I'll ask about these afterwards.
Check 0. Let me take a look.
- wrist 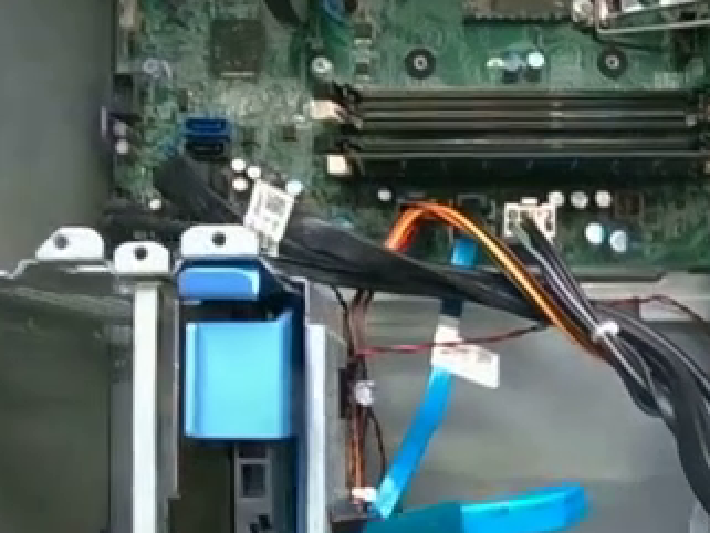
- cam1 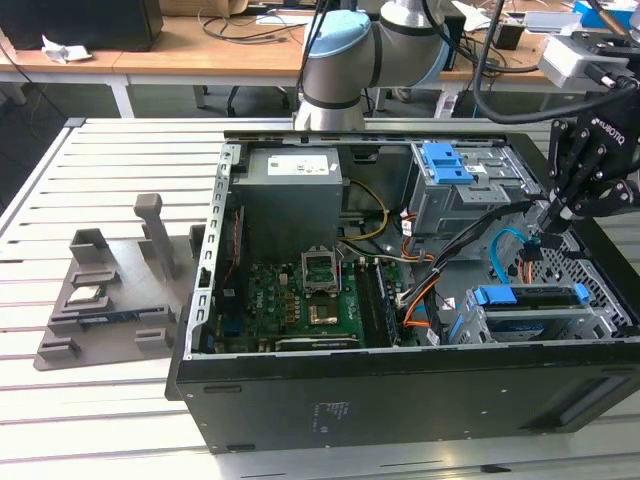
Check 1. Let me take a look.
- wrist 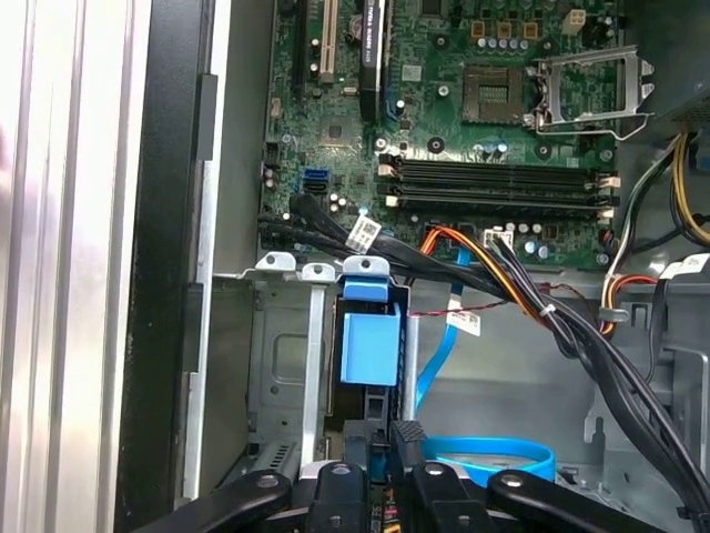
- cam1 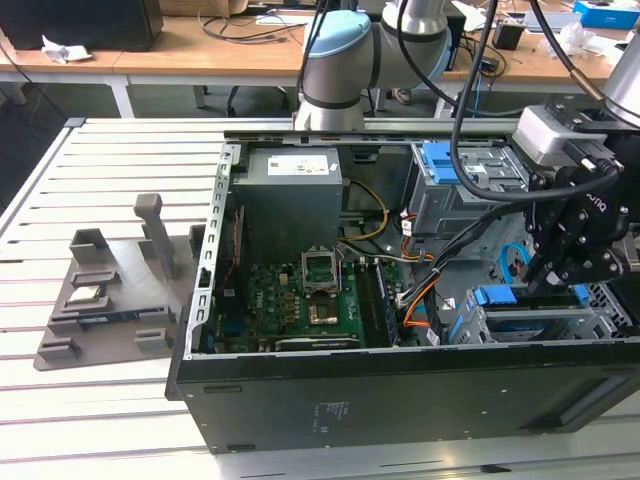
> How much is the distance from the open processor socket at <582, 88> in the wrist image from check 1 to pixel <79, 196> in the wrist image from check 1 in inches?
15.0 inches
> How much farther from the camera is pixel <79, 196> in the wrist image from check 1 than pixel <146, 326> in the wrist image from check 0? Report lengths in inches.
5.2 inches
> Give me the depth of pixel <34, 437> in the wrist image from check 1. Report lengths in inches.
13.0 inches
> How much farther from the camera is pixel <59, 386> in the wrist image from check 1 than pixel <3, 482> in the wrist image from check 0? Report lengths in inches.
2.7 inches
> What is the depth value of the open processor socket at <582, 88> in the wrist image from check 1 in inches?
12.0 inches
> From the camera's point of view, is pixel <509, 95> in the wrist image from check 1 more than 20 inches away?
No
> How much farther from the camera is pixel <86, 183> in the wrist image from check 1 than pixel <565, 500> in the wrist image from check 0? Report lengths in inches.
5.1 inches
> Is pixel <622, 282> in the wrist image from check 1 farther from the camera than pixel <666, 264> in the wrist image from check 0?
No
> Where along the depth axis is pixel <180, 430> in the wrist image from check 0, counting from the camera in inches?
8.0 inches
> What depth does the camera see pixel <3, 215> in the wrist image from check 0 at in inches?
9.7 inches
